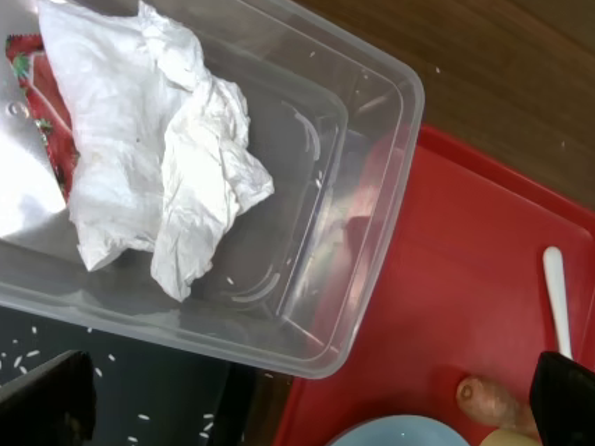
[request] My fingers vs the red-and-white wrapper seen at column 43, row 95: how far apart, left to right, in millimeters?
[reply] left: 162 millimeters
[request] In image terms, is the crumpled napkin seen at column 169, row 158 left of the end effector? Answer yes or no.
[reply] yes
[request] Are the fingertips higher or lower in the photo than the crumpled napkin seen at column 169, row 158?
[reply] lower
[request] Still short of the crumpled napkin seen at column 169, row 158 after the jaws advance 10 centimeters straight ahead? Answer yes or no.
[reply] yes
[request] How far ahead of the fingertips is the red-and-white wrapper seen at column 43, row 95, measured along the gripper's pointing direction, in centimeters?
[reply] about 20 centimeters
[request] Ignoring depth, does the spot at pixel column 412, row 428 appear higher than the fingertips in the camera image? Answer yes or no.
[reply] no
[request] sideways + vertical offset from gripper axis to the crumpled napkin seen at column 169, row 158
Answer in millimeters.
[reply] left: 93 millimeters, down: 22 millimeters
